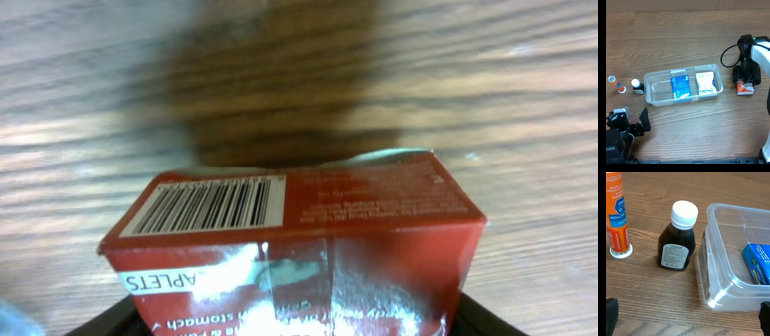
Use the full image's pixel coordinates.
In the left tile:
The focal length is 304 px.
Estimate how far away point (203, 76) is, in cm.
7.8
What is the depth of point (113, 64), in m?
0.075
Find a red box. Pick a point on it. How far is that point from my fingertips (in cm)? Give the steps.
Where the fingertips would meet: at (295, 278), depth ~ 9.5 cm
Red box: at (299, 233), depth ~ 5.6 cm
Ahead = object depth - fingertip depth = 5.6 - 9.5 = -3.9 cm
Right of the fingertips ~ 0.1 cm
Down from the fingertips ~ -2.2 cm
Straight-line distance = sqrt(ahead**2 + right**2 + down**2) = sqrt((-3.9)**2 + 0.1**2 + (-2.2)**2) = 4.5 cm
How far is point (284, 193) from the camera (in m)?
0.068
